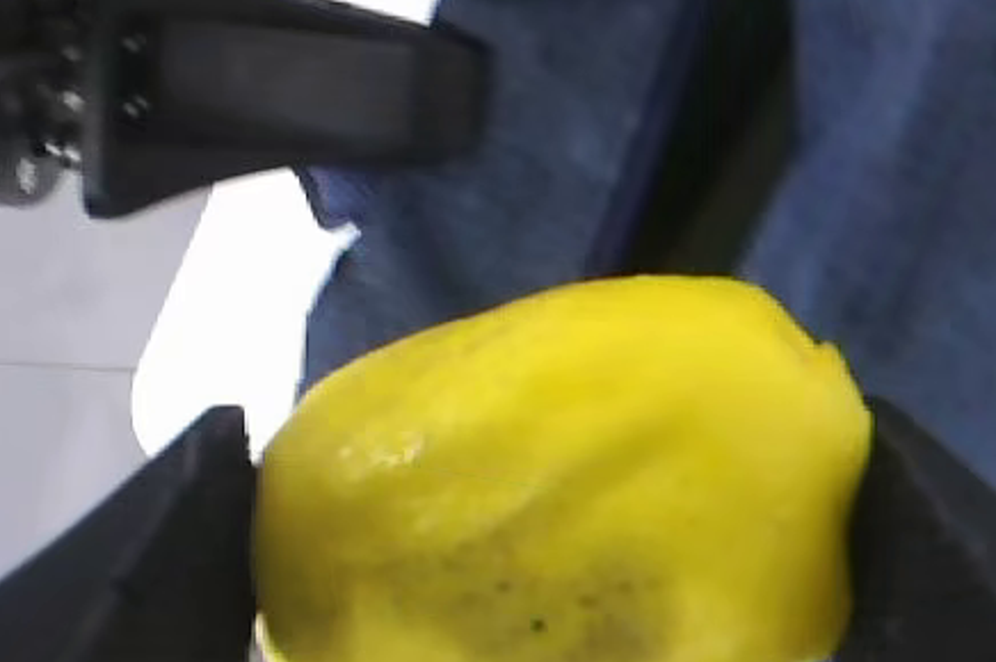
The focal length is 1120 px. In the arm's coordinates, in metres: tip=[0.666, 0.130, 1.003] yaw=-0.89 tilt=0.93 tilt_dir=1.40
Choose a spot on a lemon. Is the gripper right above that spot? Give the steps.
Lemon: pixel (563, 514)
Where the gripper would land: (542, 479)
Error right in the image ≈ 0.015 m
Error up in the image ≈ -0.003 m
Image right, in the arm's axes = (cos(yaw), sin(yaw)) = (cos(-0.89), sin(-0.89)) = (0.629, -0.777)
Image up, in the arm's axes = (-sin(yaw), cos(yaw)) = (0.777, 0.629)
Move = error right × image right + error up × image up = 0.015 × (0.629, -0.777) + (-0.003) × (0.777, 0.629) = (0.007, -0.014) m
Target = tip + move = (0.666, 0.130) + (0.007, -0.014) = (0.673, 0.116) m
Length of the move = √(0.007² + (-0.014)²) = 0.016 m
Lined up (within 0.02 m)? 0.016 < 0.02, so yes
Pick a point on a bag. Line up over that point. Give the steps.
Bag: pixel (894, 78)
Where the gripper would land: (542, 479)
Error right in the image ≈ 0.016 m
Error up in the image ≈ 0.061 m
Image right, in the arm's axes = (cos(yaw), sin(yaw)) = (cos(-0.89), sin(-0.89)) = (0.629, -0.777)
Image up, in the arm's axes = (-sin(yaw), cos(yaw)) = (0.777, 0.629)
Move = error right × image right + error up × image up = 0.016 × (0.629, -0.777) + 0.061 × (0.777, 0.629) = (0.057, 0.026) m
Target = tip + move = (0.666, 0.130) + (0.057, 0.026) = (0.723, 0.156) m
Length of the move = √(0.057² + 0.026²) = 0.063 m
Lined up already (within 0.02 m)? 0.063 ≥ 0.02, so no
